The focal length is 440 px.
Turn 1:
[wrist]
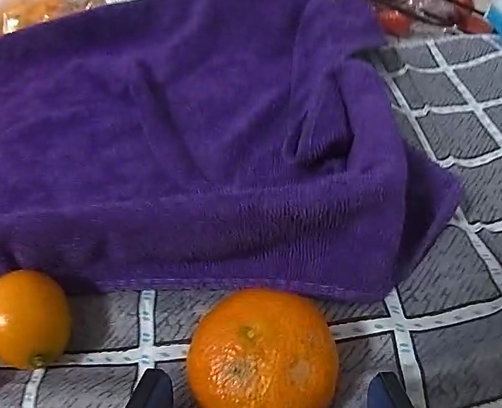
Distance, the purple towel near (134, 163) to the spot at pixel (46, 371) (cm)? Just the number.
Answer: 10.0
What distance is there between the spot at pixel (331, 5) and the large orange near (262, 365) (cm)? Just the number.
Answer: 21.4
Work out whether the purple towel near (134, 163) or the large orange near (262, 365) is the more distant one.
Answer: purple towel
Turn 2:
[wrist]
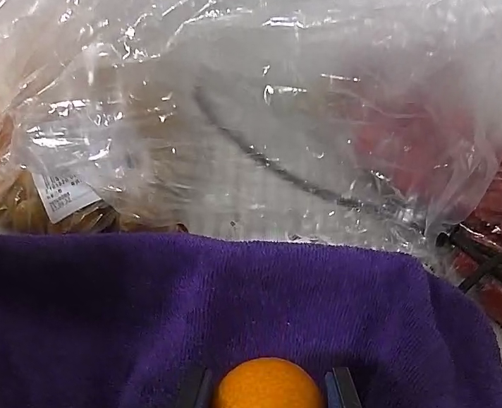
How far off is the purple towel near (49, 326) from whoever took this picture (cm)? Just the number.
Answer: 15.4
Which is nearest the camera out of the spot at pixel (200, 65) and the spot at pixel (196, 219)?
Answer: spot at pixel (200, 65)
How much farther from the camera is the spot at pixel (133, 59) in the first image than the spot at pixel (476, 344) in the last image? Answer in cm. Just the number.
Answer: 13.7
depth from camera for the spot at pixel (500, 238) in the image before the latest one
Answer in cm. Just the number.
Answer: 14.7
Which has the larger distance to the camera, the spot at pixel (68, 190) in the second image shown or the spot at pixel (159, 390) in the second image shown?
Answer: spot at pixel (68, 190) in the second image shown
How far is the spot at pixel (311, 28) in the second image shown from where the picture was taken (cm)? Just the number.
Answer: 11.5
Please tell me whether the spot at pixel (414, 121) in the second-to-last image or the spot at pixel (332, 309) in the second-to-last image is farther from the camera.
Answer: spot at pixel (414, 121) in the second-to-last image
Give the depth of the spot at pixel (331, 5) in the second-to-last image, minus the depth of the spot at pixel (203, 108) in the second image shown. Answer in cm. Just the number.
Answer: 8.1
